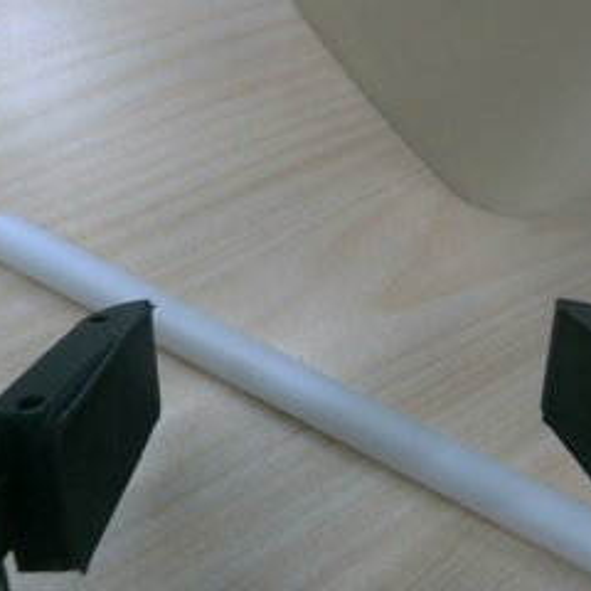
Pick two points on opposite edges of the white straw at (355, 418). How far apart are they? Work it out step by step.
Physical size ≈ 1.2 cm
Opposite edges: (343, 443), (366, 396)
Size in the image = √((366 - 343)² + (443 - 396)²) = 52 px
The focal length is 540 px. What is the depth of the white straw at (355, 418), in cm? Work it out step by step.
Depth = focal length × physical size / size in the image = 540 × 1.2 / 52 = 12.5 cm
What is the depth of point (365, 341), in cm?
13.9
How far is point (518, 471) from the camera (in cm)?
12.7
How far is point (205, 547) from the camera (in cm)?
11.3
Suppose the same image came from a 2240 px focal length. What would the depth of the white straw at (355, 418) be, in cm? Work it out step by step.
Depth = focal length × physical size / size in the image = 2240 × 1.2 / 52 = 51.7 cm
